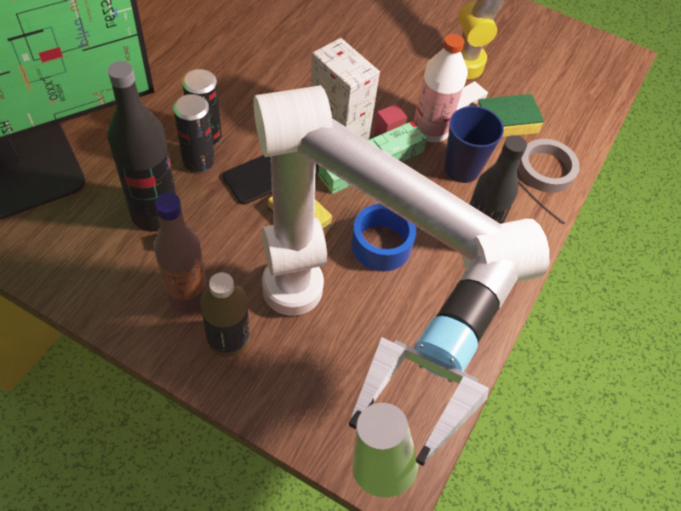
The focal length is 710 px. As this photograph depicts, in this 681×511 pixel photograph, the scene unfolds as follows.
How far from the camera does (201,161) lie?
3.800 feet

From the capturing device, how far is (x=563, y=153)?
49.11 inches

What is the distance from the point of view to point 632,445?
1.816 m

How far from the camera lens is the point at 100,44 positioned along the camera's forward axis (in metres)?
1.047

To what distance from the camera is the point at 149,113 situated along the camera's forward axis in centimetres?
95.7

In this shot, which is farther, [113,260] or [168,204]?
[113,260]

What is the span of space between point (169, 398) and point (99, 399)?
874 mm

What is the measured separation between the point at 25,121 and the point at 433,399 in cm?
73.8

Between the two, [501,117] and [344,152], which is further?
[501,117]

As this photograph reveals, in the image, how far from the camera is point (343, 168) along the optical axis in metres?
0.786

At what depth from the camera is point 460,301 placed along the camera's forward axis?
74.4 centimetres

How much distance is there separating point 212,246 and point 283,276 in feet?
0.553

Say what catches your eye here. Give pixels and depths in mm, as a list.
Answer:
- bottle (138, 149): 958 mm

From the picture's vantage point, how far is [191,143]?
44.06 inches

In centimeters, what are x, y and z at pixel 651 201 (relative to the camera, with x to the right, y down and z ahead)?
(98.2, -17.1, 225.3)

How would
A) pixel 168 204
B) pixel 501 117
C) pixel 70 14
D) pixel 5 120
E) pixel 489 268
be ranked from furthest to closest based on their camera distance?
pixel 501 117
pixel 5 120
pixel 70 14
pixel 168 204
pixel 489 268

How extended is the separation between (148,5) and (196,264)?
0.690 meters

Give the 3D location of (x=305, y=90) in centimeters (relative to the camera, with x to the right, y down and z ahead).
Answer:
(-3.9, -18.2, 78.9)
